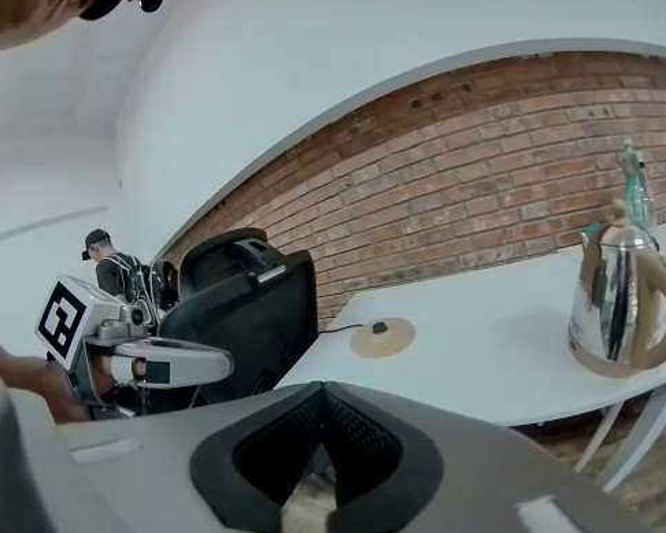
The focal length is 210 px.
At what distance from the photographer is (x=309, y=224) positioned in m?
0.94

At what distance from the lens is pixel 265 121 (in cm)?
74.0

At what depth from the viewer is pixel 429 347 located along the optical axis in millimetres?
398

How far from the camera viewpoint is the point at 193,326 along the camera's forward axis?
0.34m

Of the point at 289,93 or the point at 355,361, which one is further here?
the point at 289,93

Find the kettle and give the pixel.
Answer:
(625, 300)

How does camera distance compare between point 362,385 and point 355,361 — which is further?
point 355,361

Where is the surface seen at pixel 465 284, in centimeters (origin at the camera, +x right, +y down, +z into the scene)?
(42.9, 5.4, 61.3)

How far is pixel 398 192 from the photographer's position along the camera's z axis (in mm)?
744

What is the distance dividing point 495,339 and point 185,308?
59.3 centimetres

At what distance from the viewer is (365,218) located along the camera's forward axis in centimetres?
82.3

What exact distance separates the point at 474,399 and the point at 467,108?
843 millimetres

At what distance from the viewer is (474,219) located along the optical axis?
64.9 cm

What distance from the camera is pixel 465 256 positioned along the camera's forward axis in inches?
27.25

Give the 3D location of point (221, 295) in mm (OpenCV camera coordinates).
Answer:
(-227, 57, 389)

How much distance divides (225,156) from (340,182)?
0.58m

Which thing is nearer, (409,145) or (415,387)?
(415,387)

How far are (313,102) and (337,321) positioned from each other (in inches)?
30.80
